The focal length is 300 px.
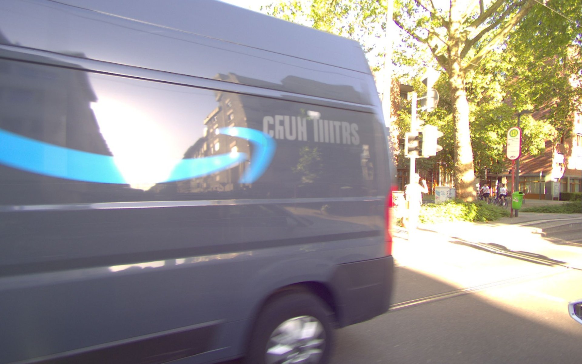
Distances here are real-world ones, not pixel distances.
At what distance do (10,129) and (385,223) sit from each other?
2.39m

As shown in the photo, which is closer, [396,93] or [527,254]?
[396,93]

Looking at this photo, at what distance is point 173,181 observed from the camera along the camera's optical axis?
168 cm

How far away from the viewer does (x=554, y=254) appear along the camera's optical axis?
687 centimetres

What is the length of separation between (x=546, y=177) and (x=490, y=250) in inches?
1677

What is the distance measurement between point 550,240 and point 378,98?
9.39 meters

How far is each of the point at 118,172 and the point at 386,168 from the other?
192 cm

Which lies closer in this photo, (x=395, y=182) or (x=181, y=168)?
(x=181, y=168)

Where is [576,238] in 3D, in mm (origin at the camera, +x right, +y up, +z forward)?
(8715, -1593, 9174)

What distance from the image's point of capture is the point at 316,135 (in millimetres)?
2145

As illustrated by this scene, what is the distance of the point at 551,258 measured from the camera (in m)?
6.42

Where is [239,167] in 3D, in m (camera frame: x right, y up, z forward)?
(-0.33, 0.10, 1.82)

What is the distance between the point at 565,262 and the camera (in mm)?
6112

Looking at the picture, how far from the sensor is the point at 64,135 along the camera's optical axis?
1464 mm

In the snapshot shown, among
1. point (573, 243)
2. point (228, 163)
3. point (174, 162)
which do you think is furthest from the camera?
point (573, 243)

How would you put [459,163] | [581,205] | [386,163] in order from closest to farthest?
[386,163] → [459,163] → [581,205]

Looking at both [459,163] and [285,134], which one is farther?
[459,163]

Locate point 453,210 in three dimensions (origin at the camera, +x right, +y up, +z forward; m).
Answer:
(6.43, -1.01, 12.01)

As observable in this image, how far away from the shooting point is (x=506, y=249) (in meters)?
7.25

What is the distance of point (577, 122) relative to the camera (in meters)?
43.0

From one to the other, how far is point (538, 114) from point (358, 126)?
41.1 m

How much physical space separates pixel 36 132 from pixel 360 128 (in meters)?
1.96

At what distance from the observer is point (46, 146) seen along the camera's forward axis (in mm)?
1431
